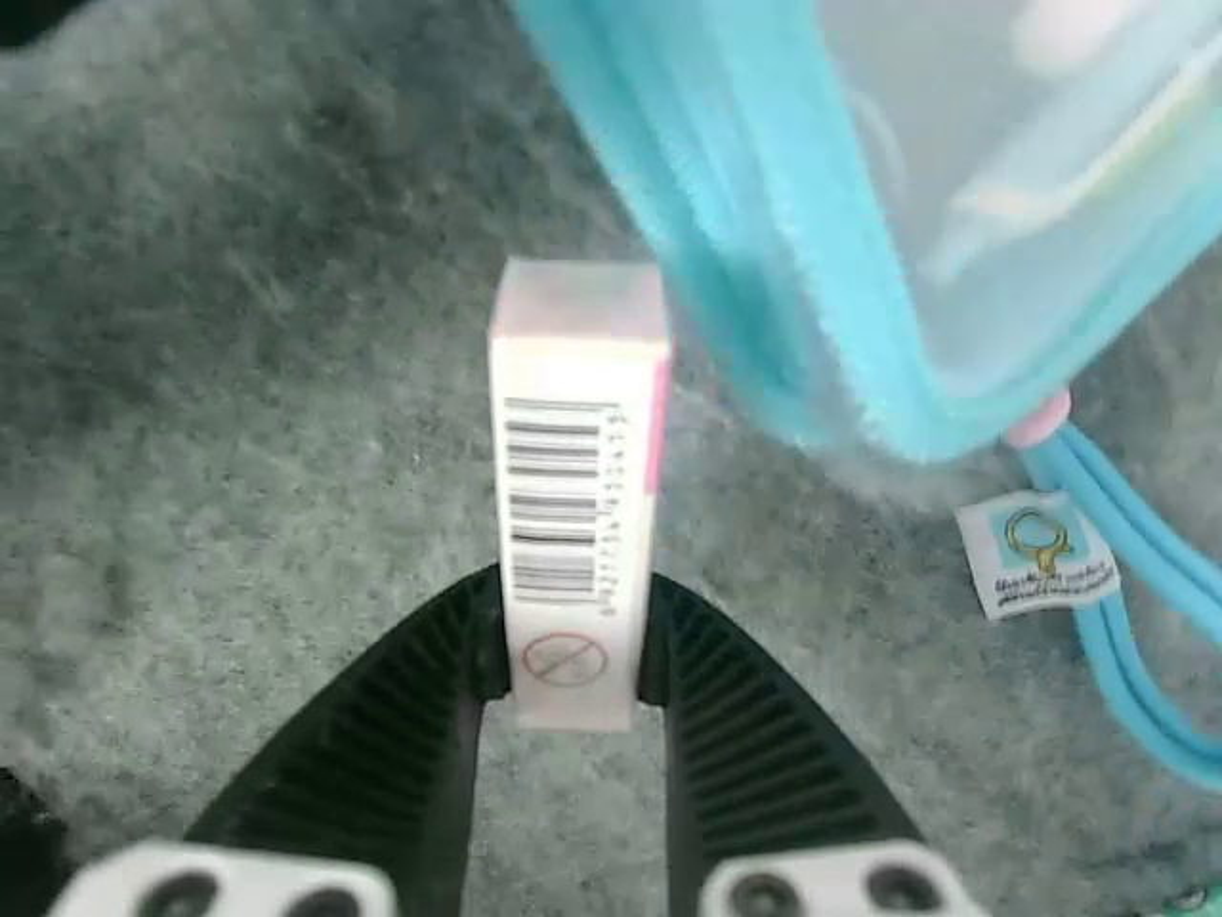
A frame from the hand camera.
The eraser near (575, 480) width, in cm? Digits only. 2
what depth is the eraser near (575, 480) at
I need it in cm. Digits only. 10
